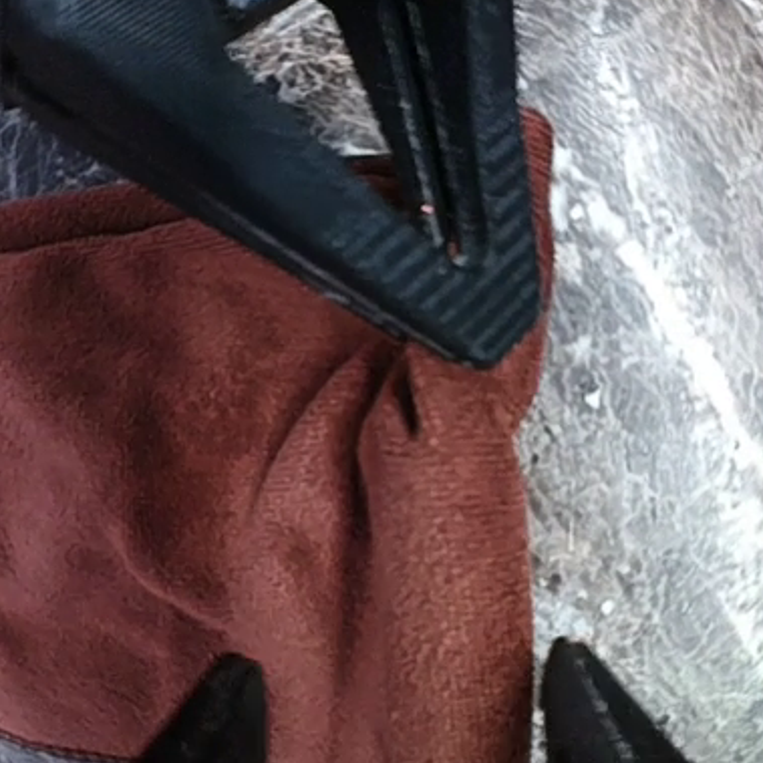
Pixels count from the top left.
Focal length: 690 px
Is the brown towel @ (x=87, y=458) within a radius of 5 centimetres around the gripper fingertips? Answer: No.
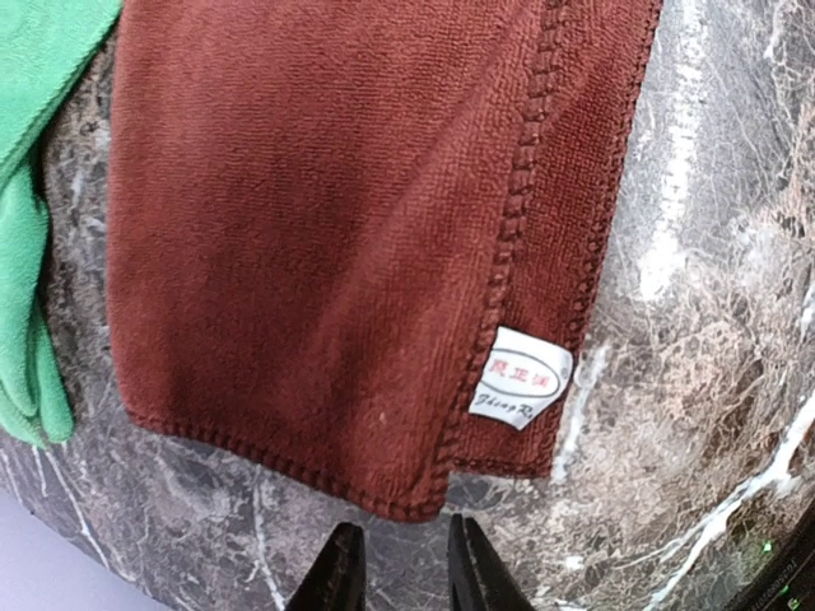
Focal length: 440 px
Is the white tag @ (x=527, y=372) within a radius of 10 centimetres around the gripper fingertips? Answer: Yes.
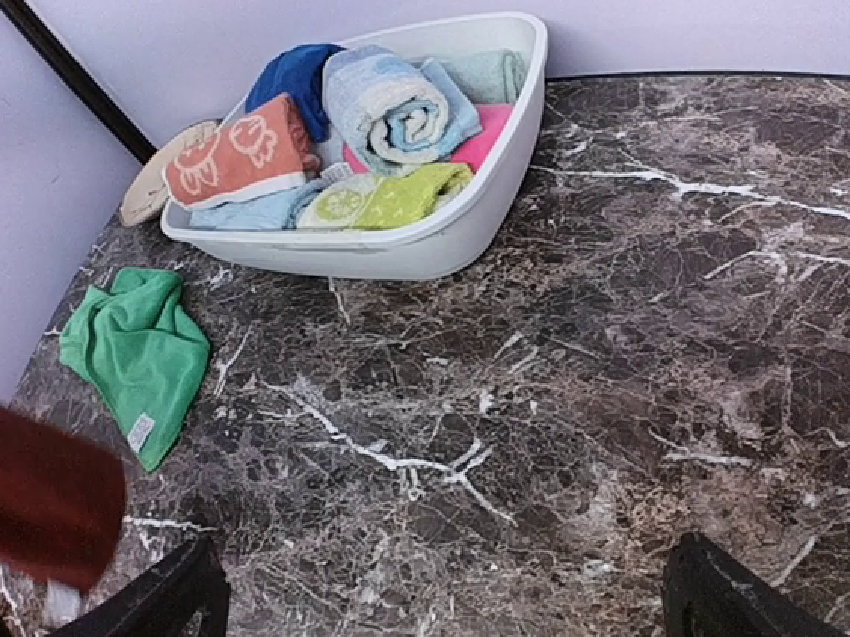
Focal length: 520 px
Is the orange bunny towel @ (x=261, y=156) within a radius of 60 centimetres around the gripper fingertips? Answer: Yes.
